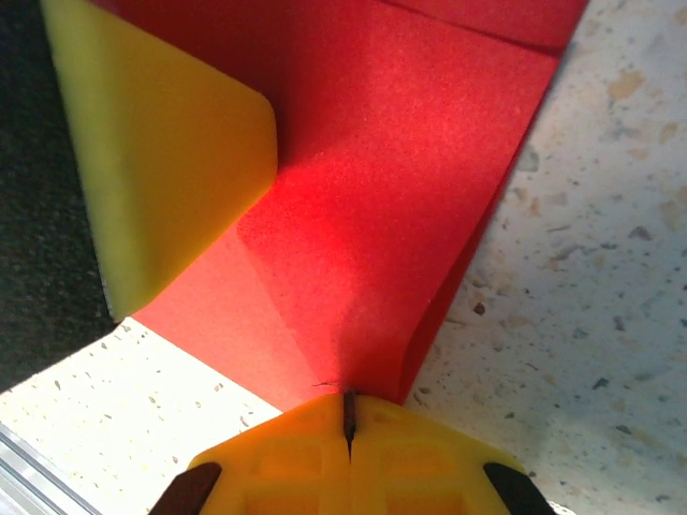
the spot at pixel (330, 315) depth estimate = 87 mm
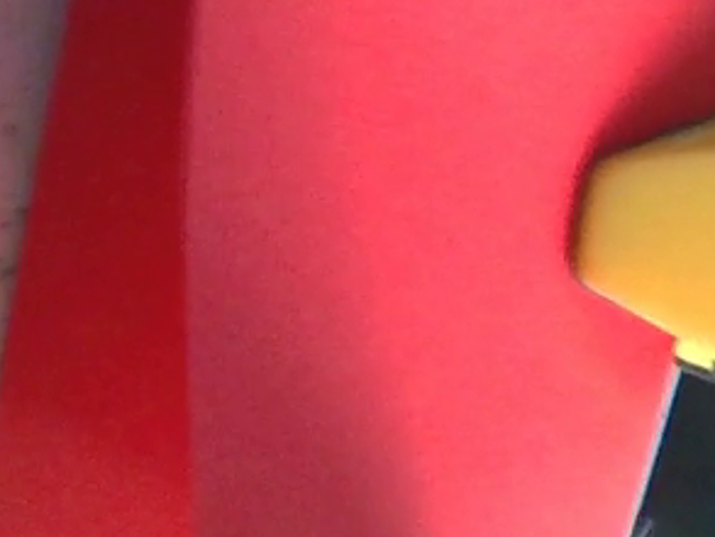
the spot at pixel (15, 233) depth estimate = 114 mm
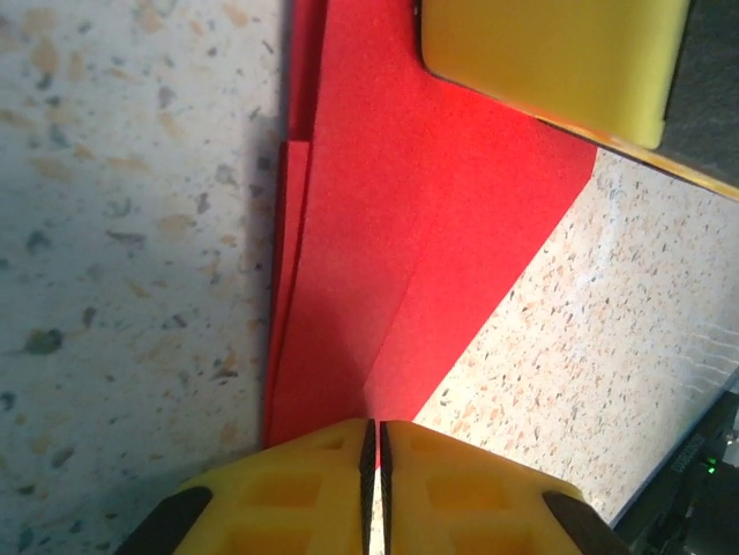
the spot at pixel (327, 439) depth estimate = 79 mm
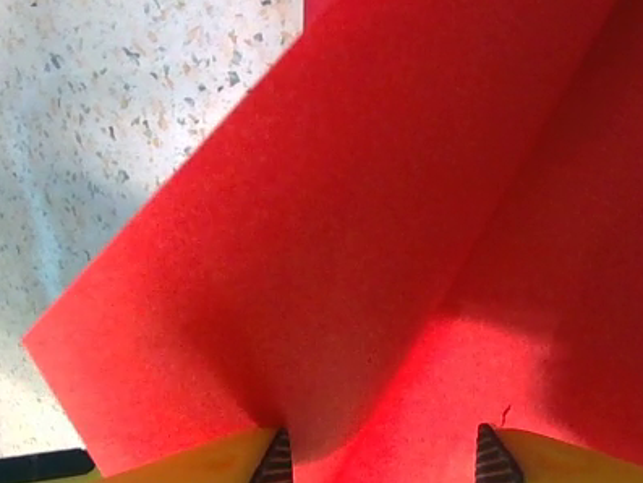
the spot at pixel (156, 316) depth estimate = 93 mm
